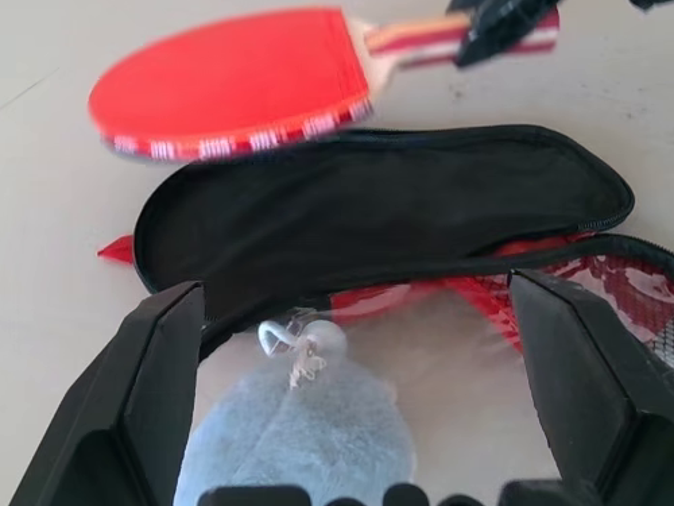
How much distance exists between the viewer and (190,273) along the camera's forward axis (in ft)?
0.950

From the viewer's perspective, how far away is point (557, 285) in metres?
0.104

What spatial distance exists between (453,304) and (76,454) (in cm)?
22.9

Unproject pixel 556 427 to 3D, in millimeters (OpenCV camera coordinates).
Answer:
(39, 31, 95)

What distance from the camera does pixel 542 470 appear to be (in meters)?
0.220

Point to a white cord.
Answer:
[298,346]

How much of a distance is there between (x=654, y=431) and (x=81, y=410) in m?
0.080

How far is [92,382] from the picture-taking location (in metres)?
0.081

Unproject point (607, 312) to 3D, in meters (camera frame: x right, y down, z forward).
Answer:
(0.046, 0.010, 0.092)

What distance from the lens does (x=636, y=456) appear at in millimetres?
74

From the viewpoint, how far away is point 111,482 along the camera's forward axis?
7.6 centimetres

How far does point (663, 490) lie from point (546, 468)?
6.56 inches

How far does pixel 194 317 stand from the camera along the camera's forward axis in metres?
0.114

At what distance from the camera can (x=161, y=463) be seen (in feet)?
0.287
